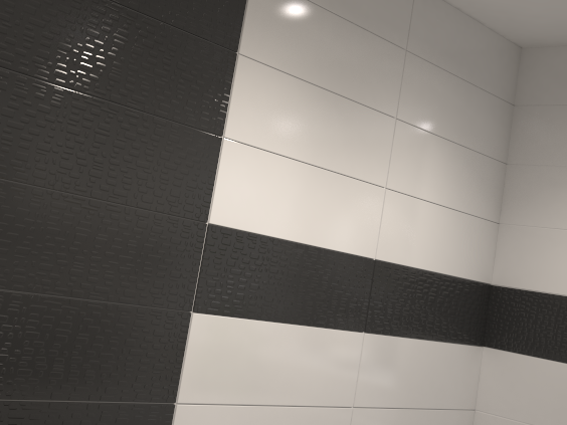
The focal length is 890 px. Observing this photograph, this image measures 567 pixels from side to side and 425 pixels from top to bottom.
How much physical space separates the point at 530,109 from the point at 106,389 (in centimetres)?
247

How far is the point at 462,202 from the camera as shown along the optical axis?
12.9 feet

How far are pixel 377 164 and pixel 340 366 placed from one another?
772 millimetres

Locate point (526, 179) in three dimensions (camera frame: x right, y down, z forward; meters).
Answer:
(1.10, -0.15, 4.10)

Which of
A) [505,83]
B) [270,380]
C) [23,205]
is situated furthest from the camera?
[505,83]

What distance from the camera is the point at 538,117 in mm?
4105

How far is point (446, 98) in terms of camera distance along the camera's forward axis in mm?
3772

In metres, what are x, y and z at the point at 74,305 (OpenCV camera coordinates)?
(-0.58, 0.26, 2.48)

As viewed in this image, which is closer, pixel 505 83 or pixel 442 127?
pixel 442 127

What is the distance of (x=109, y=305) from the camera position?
2563mm

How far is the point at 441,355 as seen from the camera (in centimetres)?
387

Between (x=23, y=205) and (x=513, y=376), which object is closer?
(x=23, y=205)

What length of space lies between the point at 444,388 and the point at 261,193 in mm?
1435

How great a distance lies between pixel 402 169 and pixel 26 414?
1.80 metres

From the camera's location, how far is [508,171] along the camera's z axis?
13.7 ft

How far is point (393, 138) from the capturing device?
3.52 m

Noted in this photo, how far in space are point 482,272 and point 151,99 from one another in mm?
2031

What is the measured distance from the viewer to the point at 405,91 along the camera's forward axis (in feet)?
11.7

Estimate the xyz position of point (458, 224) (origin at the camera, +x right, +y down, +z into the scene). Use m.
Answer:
(0.76, 0.05, 3.90)

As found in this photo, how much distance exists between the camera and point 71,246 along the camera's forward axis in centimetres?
245

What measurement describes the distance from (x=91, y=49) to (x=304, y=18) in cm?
91

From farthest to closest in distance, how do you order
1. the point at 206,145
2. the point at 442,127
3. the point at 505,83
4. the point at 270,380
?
the point at 505,83
the point at 442,127
the point at 270,380
the point at 206,145

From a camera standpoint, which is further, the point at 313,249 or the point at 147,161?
the point at 313,249
